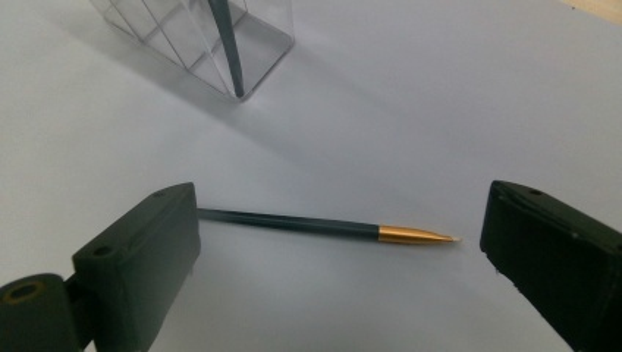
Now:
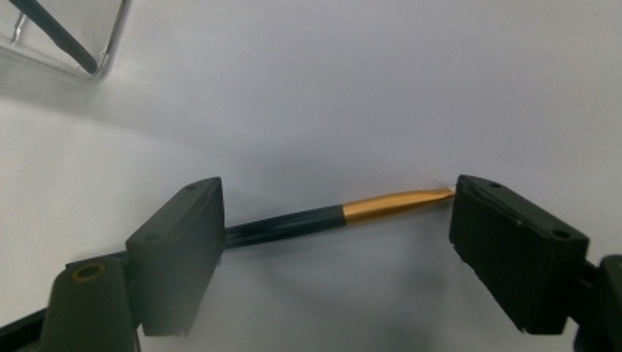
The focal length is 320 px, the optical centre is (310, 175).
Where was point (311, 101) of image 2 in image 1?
[374, 156]
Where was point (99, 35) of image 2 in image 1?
[252, 78]
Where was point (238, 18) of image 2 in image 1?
[341, 94]
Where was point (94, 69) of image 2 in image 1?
[241, 95]
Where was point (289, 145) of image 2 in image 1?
[352, 179]
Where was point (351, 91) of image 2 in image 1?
[401, 158]
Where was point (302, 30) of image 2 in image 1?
[380, 113]
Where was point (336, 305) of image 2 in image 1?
[355, 297]
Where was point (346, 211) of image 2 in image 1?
[381, 230]
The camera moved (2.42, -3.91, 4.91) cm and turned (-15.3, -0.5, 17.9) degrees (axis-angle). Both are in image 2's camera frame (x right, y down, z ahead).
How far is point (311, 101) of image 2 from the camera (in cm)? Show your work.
In image 1: (374, 156)
Lens distortion: small
With the camera's turn undone = (374, 156) rotated by (15.3, 0.5, -17.9) degrees = (358, 47)
Shift in y = 47 - 101 = -54 px
Pixels from centre = 47 - 175 = -128 px
Depth = (focal length · move down - pixels from centre · move ahead) / shift = (320 · (-3.91) - (-128) · 4.91) / (-54) = (-1251.2 - (-628.48)) / (-54) = -622.72 / (-54) = 11.5 cm
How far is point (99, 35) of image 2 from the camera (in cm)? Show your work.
In image 1: (252, 78)
Lens distortion: small
With the camera's turn undone = (252, 78) rotated by (15.3, 0.5, -17.9) degrees = (204, 2)
Shift in x = 204 - 99 = 105 px
Pixels from centre = 204 - 310 = -106 px
Depth = (focal length · move right - pixels from centre · move ahead) / shift = (320 · 2.42 - (-106) · 4.91) / 105 = (774.4 - (-520.46)) / 105 = 1294.86 / 105 = 12.3 cm
